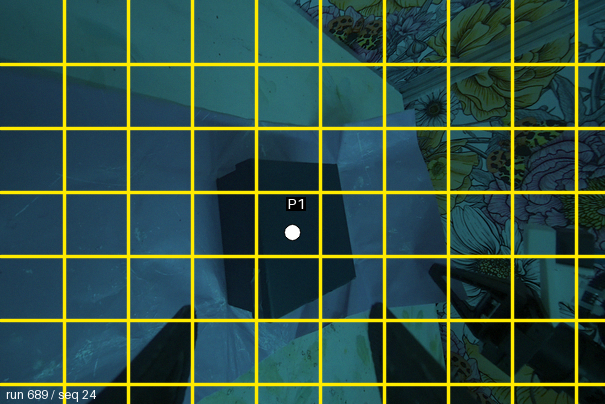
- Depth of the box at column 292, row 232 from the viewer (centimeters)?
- about 22.8 cm
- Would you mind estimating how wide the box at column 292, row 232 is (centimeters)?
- about 14.4 cm
